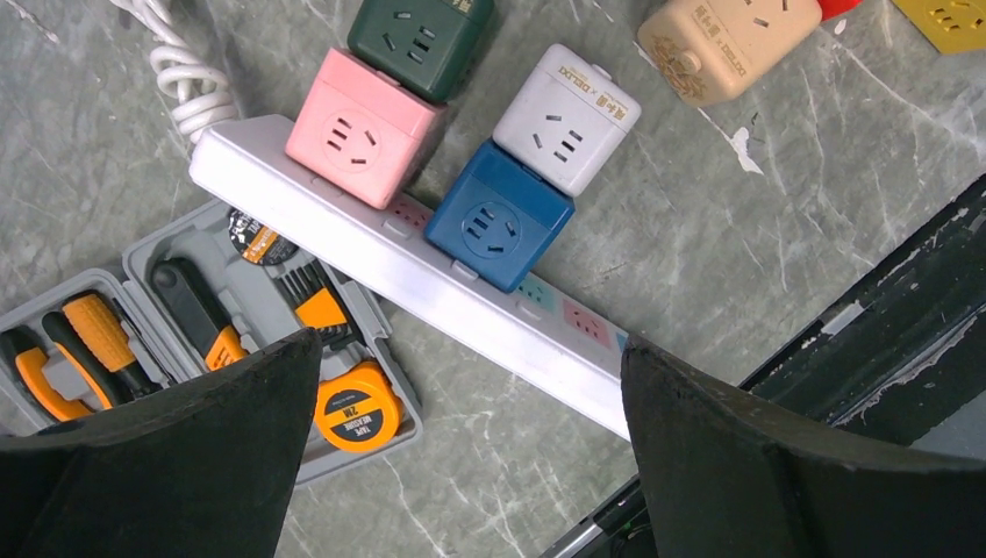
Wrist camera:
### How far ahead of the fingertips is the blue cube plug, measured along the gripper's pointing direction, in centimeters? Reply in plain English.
Close to 10.9cm.

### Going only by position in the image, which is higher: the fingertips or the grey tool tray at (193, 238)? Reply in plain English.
In the image, the grey tool tray at (193, 238) appears higher than the fingertips.

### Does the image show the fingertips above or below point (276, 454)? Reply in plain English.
The fingertips appear above point (276, 454) in the image.

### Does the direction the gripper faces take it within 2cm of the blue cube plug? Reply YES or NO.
NO.

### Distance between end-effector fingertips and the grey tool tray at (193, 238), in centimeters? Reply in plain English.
approx 26.9cm

